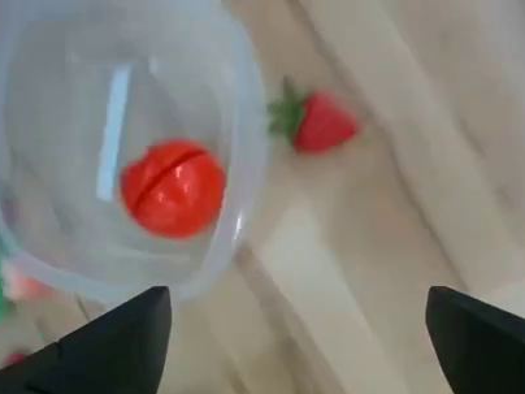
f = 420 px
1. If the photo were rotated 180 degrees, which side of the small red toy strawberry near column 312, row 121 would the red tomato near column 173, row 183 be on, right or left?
right
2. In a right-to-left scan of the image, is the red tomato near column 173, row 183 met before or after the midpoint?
after
